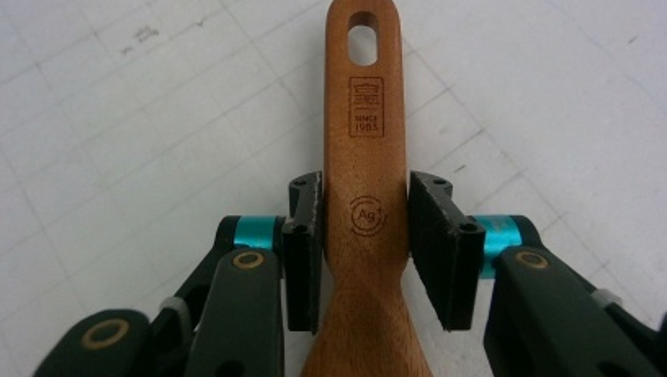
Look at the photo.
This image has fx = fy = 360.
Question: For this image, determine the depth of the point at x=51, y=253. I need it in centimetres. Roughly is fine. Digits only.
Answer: 11

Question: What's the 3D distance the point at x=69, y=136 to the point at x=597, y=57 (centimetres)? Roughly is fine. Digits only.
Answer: 20

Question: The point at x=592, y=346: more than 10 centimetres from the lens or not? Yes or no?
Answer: no

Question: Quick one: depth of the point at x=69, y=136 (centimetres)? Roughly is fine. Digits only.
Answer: 12

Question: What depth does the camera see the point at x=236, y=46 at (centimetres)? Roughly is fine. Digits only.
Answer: 13

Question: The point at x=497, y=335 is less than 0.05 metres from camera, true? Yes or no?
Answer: no

